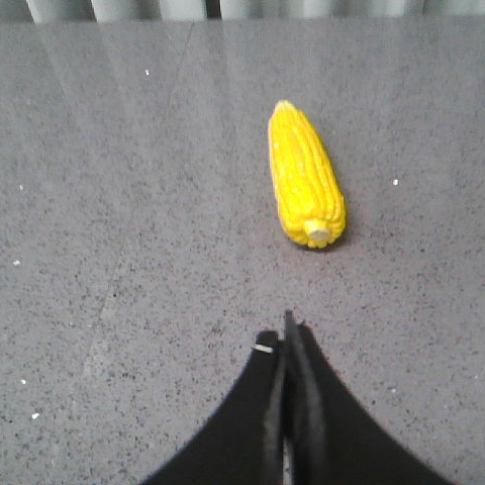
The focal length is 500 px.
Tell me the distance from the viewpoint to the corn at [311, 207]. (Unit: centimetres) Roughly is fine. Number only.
36
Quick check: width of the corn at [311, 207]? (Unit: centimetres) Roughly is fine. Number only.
5
